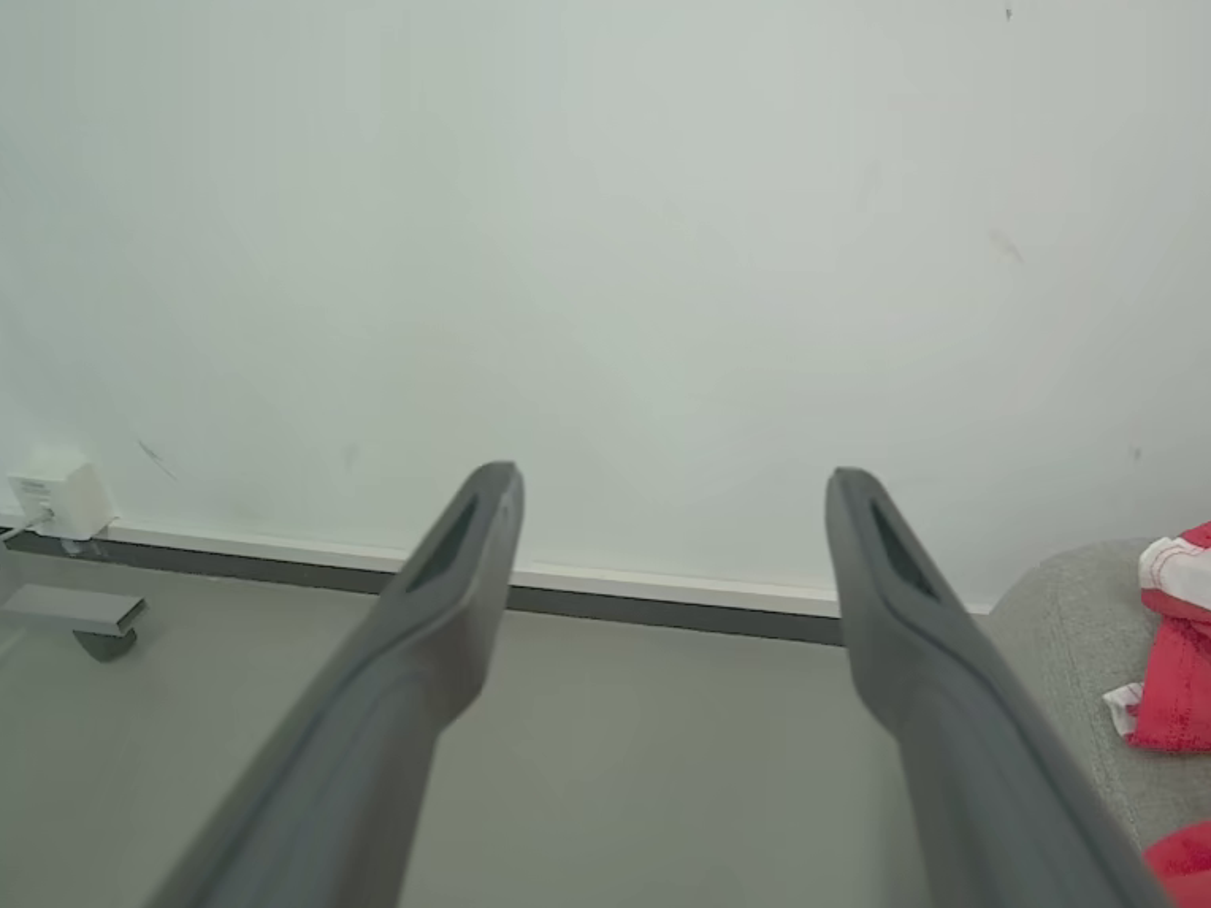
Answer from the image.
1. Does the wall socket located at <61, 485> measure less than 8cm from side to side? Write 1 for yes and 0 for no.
0
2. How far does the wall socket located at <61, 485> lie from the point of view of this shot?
around 89.7cm
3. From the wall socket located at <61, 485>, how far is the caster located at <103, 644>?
around 20.3cm
